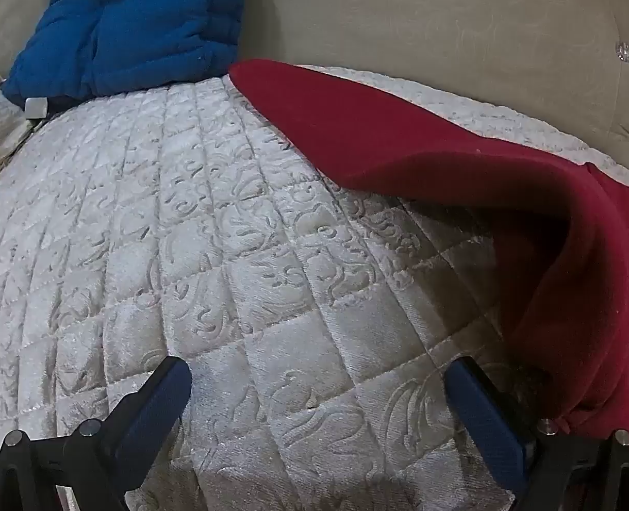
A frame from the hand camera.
Prompt: Tell me the distance from the viewpoint to the spot at <218, 358>.
Response: 11cm

Prompt: In terms of distance from the camera, does the spot at <152, 453> exceed the spot at <470, 303>? Answer yes or no.
Response: No

Prompt: Need depth of the spot at <409, 499> from the camera.
Response: 7cm

Prompt: In this picture, how far from the camera is the spot at <429, 248>?
Response: 14cm

Prompt: Distance of the spot at <138, 322> from the lens?
Response: 11cm

Prompt: Where along the depth axis is the spot at <364, 178>, counting from the camera?
Response: 14cm

